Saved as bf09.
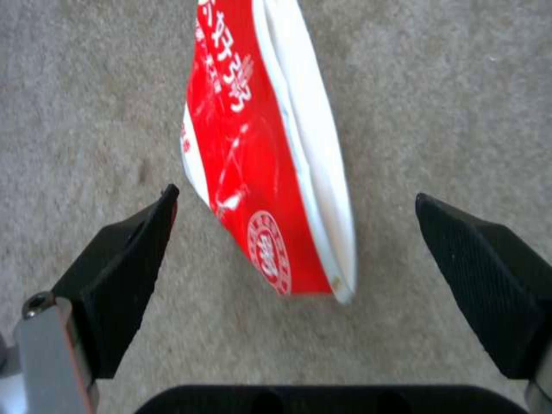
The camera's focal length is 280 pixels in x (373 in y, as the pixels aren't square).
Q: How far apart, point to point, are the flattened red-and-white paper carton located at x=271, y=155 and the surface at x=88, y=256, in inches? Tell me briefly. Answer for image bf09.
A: Straight line: 3.0 inches.
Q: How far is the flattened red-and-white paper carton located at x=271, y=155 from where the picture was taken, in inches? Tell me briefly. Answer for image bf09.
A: Close to 5.0 inches.
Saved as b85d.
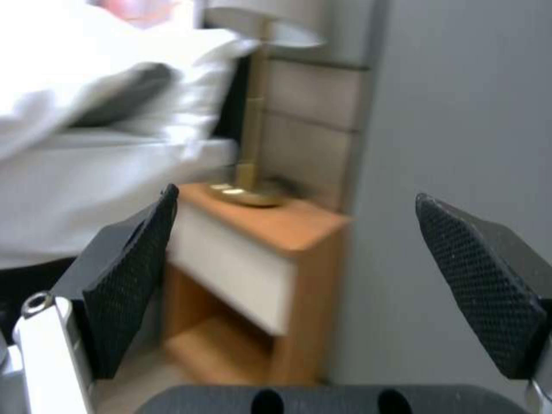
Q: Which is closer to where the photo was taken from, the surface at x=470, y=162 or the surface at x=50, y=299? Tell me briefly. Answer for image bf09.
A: Closer: the surface at x=50, y=299
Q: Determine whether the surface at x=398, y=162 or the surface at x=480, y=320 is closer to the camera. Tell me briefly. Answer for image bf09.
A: The surface at x=480, y=320 is closer to the camera.
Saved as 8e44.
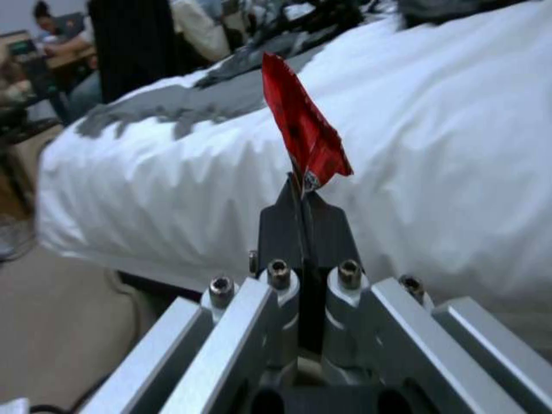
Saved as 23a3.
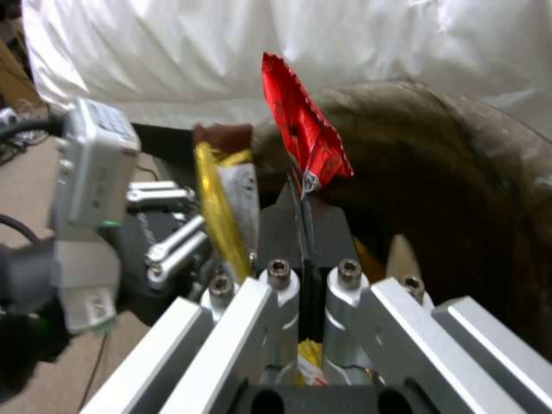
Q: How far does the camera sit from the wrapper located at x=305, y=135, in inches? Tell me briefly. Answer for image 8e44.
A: The camera is 5.1 inches from the wrapper located at x=305, y=135.
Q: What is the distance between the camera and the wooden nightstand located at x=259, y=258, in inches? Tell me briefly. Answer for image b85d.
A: Approximately 24.8 inches.
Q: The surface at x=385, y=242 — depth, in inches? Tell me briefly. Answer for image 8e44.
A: Looks like 9.7 inches.
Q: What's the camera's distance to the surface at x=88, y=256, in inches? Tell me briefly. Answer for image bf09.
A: Roughly 3.2 inches from the viewpoint.
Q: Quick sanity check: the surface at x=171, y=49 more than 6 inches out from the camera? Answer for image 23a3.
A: Yes.
